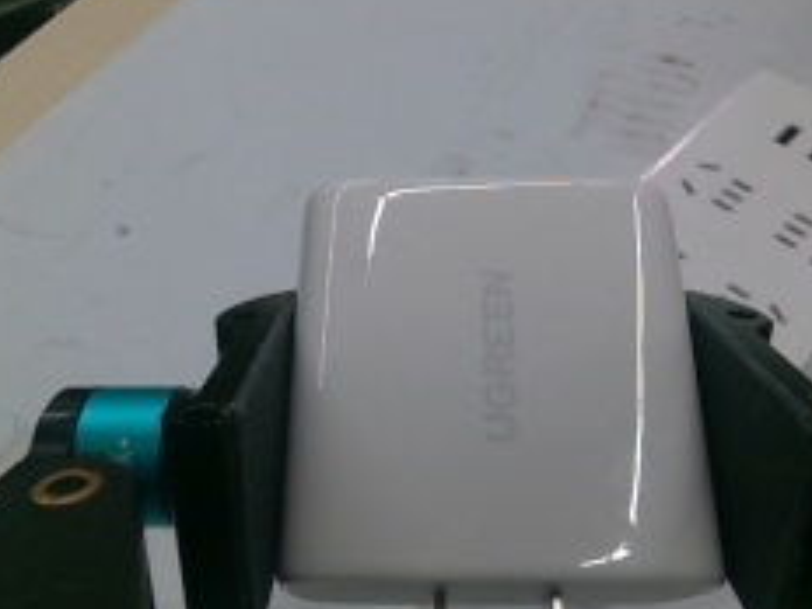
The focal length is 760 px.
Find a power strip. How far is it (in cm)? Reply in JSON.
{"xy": [806, 190], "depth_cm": 27.6}
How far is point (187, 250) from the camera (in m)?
0.32
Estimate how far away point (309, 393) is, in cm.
9.5
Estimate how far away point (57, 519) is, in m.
0.07
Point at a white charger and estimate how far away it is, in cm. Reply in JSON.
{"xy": [502, 474], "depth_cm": 9.0}
